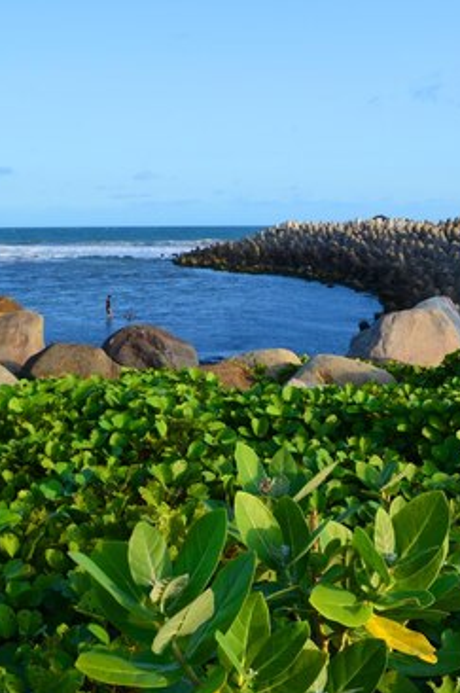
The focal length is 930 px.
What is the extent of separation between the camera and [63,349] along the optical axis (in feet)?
32.1

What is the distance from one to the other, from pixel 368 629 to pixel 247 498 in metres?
0.29

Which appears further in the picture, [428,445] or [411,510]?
[428,445]

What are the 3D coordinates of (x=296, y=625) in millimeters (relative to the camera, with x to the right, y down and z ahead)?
(95, 398, 1329)

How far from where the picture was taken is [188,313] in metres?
30.0

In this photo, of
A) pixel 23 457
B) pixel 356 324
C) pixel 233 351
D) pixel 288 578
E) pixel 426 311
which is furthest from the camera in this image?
pixel 356 324

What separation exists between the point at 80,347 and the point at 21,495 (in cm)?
623

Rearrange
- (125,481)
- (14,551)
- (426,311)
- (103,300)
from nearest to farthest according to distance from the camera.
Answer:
(14,551), (125,481), (426,311), (103,300)

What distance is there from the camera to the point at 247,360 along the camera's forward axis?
9.11m

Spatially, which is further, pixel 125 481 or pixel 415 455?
pixel 415 455

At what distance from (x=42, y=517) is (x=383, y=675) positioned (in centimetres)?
189

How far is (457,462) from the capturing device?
4153mm

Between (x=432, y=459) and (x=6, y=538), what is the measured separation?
2.14 metres

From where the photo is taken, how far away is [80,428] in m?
4.90

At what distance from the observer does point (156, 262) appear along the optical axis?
6128 centimetres

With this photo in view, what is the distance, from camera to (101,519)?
3040mm

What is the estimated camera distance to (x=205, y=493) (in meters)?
3.44

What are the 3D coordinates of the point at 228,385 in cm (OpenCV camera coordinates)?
(-1, 32, 768)

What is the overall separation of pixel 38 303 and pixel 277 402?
29.3 metres

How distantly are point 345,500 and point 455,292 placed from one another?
2494 cm

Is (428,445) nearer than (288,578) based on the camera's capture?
No

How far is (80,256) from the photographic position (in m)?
68.4

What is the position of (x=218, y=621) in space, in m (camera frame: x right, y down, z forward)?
(-0.02, 0.37, 1.27)
